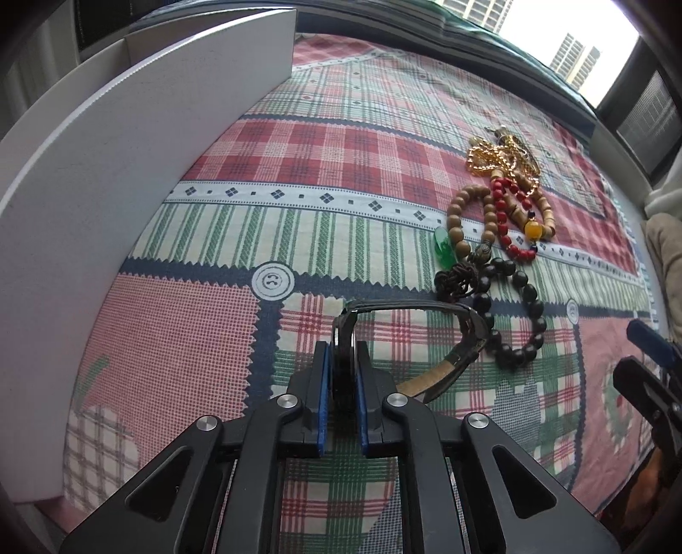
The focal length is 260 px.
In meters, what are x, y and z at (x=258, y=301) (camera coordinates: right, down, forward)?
(-0.041, 0.010, 0.131)

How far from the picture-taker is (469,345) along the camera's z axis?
0.384 feet

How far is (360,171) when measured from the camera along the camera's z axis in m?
0.180

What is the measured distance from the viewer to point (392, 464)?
0.106 meters

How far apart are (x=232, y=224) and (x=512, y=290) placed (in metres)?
0.193

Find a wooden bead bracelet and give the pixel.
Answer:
(458, 213)

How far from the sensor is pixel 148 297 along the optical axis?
0.397 ft

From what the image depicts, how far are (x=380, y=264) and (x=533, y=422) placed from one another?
15.1 cm

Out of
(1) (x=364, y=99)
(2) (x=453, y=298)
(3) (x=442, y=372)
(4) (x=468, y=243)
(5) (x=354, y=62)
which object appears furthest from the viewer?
(5) (x=354, y=62)

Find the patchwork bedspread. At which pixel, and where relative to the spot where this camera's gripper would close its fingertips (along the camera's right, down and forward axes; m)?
(179, 333), offset (-0.082, -0.009, -0.014)

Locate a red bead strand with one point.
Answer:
[501,215]

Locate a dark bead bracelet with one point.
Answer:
(524, 315)

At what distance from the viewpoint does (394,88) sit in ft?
0.862

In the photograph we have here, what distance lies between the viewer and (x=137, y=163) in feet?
0.356

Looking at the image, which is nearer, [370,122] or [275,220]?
[275,220]

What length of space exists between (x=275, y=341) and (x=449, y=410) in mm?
98

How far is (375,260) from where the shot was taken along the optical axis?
0.151 meters

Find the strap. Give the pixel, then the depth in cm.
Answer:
[451,367], 11.1 cm

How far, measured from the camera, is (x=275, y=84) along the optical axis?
0.224 meters

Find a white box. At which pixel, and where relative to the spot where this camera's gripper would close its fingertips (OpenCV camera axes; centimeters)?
[128, 162], offset (-11.8, -10.2, -3.0)

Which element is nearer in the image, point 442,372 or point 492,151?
point 442,372

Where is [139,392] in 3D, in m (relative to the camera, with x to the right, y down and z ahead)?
(-0.104, 0.057, 0.099)

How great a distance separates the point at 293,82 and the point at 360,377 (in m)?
0.311
